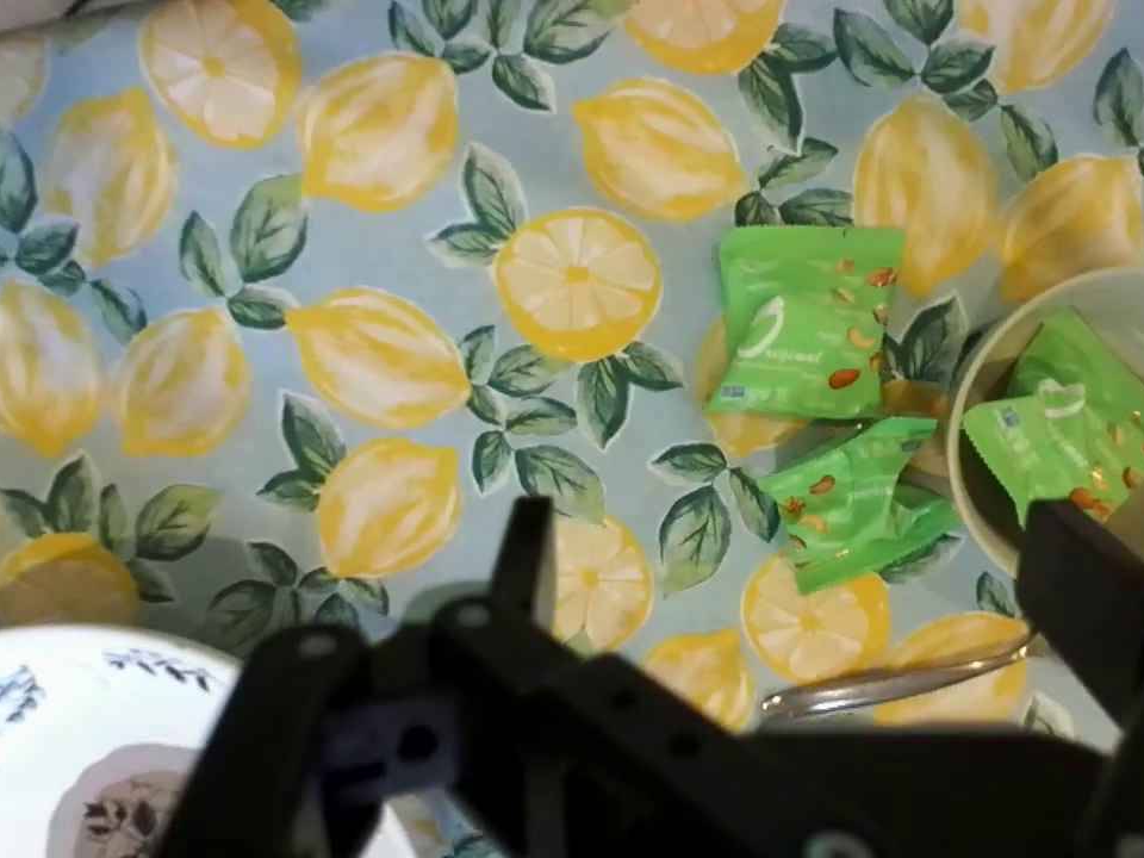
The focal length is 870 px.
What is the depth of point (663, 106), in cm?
41.3
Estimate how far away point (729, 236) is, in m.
0.414
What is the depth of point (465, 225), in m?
0.429
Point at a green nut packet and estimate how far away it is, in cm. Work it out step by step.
Location: (802, 373)
Endpoints: (734, 350), (878, 362)
Span in the image = √((878 - 734)² + (362 - 350)²) = 144 px
Actual span ≈ 6.9 cm
Depth = focal length × actual span / span in the image = 870 × 6.9 / 144 = 41.7 cm
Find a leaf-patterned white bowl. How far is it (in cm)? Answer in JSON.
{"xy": [35, 731], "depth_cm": 46.9}
